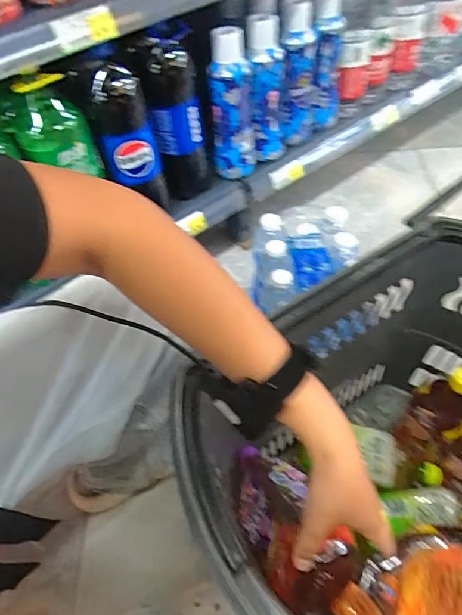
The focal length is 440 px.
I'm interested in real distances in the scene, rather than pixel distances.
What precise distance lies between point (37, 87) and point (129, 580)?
756mm

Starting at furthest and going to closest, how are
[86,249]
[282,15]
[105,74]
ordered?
[282,15]
[105,74]
[86,249]

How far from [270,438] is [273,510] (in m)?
0.170

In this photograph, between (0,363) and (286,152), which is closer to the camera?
(0,363)

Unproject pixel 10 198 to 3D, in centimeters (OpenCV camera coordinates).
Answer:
(-12.4, -6.1, 24.6)

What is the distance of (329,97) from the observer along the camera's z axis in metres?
1.047

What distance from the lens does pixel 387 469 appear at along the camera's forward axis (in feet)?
1.985

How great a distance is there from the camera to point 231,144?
92.0 cm

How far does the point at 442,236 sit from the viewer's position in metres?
0.537

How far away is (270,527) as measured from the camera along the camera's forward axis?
484 millimetres

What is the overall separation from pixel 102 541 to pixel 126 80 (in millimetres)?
758

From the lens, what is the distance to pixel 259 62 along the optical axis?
87.5 cm

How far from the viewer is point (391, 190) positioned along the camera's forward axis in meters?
1.209

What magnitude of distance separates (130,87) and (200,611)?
2.645 feet

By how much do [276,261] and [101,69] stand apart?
432 millimetres

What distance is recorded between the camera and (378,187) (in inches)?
48.20

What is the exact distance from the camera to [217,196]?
0.989 meters

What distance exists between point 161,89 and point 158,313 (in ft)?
2.066

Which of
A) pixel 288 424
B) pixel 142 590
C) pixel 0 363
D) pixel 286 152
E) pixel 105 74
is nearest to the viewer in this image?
pixel 288 424

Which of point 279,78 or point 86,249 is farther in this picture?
point 279,78

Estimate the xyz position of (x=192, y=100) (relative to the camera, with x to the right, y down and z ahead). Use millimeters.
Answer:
(-69, -371, 796)

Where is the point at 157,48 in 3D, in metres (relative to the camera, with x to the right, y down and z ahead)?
(-0.128, -0.447, 0.769)

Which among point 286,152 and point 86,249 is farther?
point 286,152
